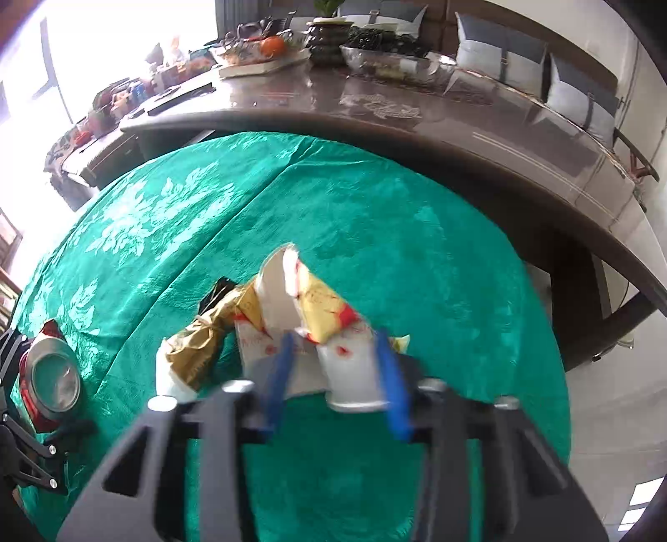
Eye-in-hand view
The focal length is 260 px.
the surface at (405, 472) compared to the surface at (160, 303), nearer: the surface at (405, 472)
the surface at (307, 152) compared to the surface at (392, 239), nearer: the surface at (392, 239)
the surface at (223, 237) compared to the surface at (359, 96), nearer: the surface at (223, 237)
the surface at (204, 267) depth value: 179 mm
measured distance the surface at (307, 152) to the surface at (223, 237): 131 mm
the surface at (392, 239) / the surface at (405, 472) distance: 162 mm
